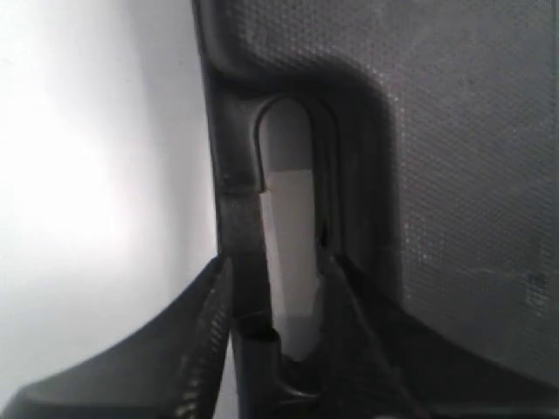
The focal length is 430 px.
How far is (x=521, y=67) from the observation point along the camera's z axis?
125mm

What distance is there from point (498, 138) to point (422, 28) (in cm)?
3.9

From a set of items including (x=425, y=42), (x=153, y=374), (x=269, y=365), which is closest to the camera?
(x=153, y=374)

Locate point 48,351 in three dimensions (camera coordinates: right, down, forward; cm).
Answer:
(-8.7, 6.1, 16.5)

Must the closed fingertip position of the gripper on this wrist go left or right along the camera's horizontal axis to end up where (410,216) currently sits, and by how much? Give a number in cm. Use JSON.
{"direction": "right", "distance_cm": 3.7}

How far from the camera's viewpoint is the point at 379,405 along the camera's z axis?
0.068 m

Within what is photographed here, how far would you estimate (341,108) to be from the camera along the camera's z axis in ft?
0.410

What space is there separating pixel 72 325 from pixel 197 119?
92mm

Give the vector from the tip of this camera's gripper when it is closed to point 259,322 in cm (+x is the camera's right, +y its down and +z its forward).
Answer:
(-0.8, 1.2, 2.2)

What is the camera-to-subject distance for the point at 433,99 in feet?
0.393

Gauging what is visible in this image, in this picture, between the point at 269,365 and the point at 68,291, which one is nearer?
the point at 269,365

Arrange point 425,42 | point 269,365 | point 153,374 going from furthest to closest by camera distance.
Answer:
point 269,365
point 425,42
point 153,374

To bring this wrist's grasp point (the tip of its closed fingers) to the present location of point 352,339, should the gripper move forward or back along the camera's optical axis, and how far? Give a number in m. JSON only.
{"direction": "back", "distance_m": 0.030}

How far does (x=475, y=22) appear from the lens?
119mm

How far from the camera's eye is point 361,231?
13.3 cm

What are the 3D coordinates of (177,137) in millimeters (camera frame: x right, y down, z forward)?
(-38, -20, 163)

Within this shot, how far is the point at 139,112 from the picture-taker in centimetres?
15.8

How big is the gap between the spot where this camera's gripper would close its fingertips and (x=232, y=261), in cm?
2.6

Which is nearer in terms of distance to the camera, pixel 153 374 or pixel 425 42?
pixel 153 374

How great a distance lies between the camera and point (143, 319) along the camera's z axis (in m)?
0.171

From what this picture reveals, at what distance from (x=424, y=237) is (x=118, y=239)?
110 mm

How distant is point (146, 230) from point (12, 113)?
6.1 centimetres

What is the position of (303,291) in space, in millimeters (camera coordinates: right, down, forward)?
(11, 44, 185)

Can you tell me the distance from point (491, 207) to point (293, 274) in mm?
84

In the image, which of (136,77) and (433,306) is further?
(136,77)

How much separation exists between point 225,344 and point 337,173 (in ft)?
0.208

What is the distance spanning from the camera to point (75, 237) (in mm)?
160
